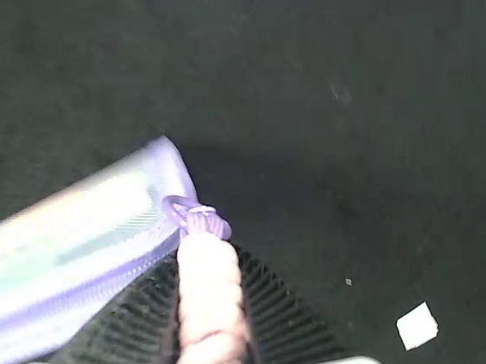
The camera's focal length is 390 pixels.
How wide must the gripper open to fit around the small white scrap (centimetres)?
Approximately 2.6cm.
